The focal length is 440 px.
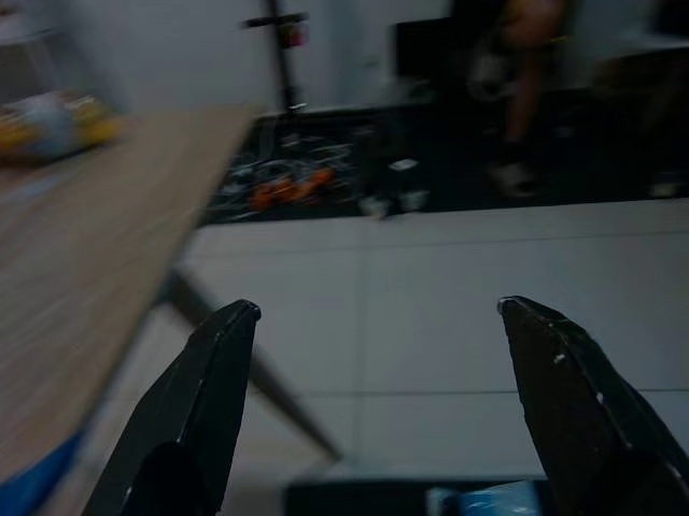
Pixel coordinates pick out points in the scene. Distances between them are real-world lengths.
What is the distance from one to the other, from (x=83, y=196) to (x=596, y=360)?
1.336 ft

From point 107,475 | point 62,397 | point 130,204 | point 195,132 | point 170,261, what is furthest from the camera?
point 195,132

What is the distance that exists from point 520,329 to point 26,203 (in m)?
0.42

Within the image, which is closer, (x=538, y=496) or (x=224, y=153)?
(x=224, y=153)

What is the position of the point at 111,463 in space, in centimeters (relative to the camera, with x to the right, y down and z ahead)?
(-3.4, 3.0, 6.3)

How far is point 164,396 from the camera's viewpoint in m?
0.07

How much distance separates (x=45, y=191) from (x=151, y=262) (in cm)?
18.5

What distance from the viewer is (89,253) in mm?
307

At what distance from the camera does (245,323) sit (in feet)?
0.31

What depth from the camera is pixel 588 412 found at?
0.237ft

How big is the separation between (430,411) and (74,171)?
2.510ft

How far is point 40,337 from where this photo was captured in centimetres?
24.7

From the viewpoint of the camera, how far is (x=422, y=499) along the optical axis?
76.6 centimetres

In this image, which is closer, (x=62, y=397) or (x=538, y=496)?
(x=62, y=397)

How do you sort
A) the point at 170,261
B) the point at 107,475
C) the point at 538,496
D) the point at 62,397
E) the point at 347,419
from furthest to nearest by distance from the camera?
the point at 347,419
the point at 538,496
the point at 170,261
the point at 62,397
the point at 107,475

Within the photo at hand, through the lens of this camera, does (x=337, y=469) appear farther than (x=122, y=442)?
Yes

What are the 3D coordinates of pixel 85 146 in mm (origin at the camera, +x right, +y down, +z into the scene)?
(-271, -113, 451)

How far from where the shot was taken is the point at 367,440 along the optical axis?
87.0 cm

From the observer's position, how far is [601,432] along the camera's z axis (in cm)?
6.9

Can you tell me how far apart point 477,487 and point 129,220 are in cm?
73.4

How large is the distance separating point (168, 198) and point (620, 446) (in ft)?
1.14

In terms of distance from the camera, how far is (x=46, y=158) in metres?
0.44

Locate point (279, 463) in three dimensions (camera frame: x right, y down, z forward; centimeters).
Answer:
(-13.5, 40.2, 84.8)
